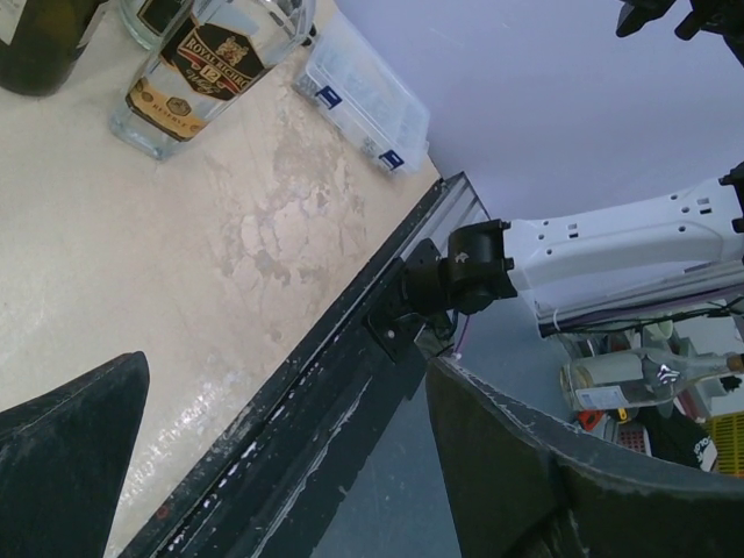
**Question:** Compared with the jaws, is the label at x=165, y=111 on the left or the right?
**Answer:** Left.

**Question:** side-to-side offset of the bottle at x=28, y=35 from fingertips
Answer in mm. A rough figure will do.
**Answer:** Left: 183 mm.

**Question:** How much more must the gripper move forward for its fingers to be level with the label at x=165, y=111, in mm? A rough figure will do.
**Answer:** 297 mm.

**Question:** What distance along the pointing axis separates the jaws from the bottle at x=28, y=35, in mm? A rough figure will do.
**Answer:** 265 mm.

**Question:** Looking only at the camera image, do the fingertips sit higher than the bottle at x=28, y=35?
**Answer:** No.

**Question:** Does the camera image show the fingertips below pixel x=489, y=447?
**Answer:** No.

